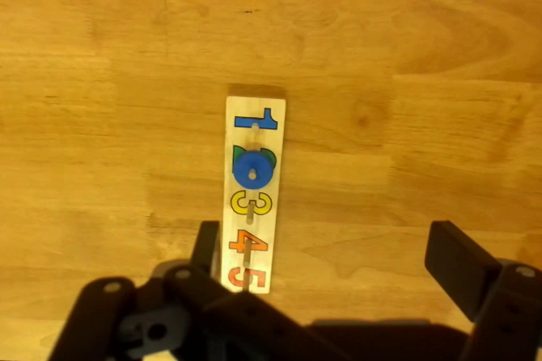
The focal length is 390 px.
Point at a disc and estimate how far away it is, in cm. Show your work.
Position in the image: (263, 170)
Edge pixels: (239, 156), (266, 184)
Span in the image = sqrt((266 - 239)^2 + (184 - 156)^2) = 39 px
Real span ≈ 3.7 cm
Depth = focal length * real span / span in the image = 390 * 3.7 / 39 = 37.0 cm
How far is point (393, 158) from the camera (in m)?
0.37
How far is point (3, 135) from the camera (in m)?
0.38
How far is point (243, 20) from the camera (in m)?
0.33
